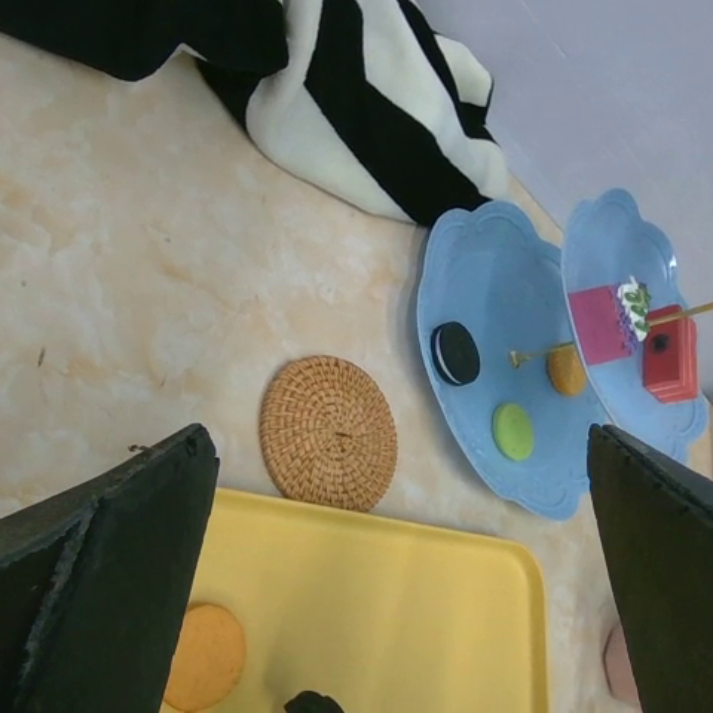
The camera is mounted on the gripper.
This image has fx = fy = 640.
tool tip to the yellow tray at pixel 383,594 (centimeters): 25
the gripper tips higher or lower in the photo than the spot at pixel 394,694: higher
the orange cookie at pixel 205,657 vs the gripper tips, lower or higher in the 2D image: lower
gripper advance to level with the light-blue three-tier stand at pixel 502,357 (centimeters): 25
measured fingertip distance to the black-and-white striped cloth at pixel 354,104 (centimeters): 31
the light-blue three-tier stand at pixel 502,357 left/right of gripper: right
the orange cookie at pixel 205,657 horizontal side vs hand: left
